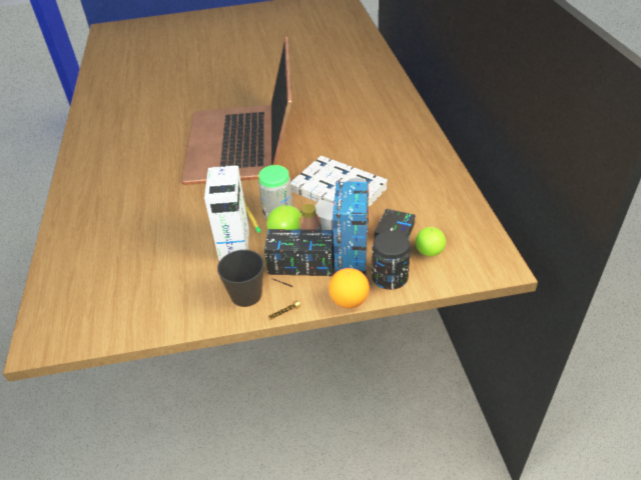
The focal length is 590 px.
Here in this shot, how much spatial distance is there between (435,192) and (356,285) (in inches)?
16.02

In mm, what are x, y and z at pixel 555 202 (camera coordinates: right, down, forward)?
(502, -80, 1277)

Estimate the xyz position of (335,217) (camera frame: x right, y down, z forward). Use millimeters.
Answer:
(27, -42, 1101)

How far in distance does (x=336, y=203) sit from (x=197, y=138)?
636 millimetres

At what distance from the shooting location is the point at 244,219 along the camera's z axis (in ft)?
4.14

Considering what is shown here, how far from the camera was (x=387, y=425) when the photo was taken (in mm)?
1949

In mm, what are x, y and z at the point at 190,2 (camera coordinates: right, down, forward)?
(-501, -919, 2262)

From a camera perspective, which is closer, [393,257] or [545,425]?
[393,257]

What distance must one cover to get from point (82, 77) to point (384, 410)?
4.907 feet

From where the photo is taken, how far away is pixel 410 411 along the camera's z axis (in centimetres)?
198.3

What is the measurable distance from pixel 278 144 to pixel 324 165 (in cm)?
12.9

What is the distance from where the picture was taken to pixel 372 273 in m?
1.18

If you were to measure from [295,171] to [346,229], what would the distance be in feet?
1.34

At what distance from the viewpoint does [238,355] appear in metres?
2.18

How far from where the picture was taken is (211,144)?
1.57 meters

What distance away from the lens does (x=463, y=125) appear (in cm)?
172.6

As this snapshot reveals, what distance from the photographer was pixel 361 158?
1.51 m

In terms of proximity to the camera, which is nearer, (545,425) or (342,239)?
(342,239)

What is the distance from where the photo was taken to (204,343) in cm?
111.9

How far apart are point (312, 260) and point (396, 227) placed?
20.9 cm
